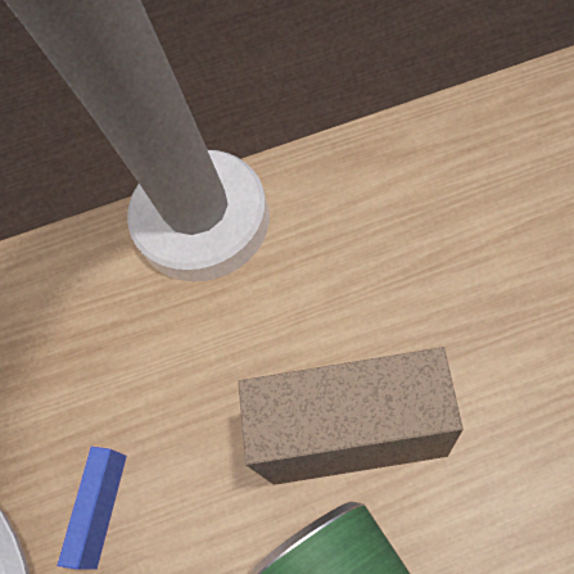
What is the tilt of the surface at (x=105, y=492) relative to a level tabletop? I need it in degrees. 89
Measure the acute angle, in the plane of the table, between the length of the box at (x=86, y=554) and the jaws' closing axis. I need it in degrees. 82
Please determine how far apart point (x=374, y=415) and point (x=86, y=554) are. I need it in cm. 17
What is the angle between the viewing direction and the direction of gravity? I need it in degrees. 27
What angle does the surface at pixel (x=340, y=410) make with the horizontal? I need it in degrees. 0
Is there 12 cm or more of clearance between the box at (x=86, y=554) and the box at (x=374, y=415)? no
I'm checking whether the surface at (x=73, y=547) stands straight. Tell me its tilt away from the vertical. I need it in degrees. 89
